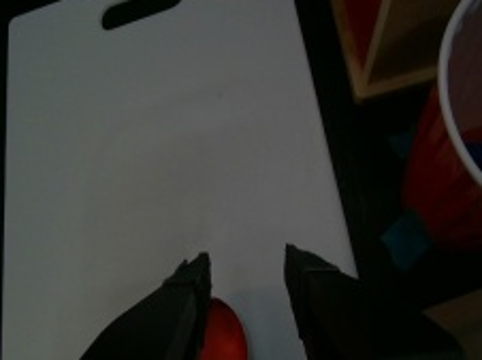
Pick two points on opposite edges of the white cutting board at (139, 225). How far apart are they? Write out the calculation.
Real size: about 26.1 cm
Opposite edges: (5, 225), (344, 225)
Size in the image = 344 - 5 = 339 px
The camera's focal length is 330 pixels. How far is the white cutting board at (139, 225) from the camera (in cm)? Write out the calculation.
Distance from the camera = focal length * real size / size in the image = 330 * 26.1 / 339 = 25.4 cm
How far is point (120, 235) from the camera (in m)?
0.25
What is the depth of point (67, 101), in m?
0.28
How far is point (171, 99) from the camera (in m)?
0.27
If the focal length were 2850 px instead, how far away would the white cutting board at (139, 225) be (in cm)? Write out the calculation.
Distance from the camera = focal length * real size / size in the image = 2850 * 26.1 / 339 = 219.4 cm
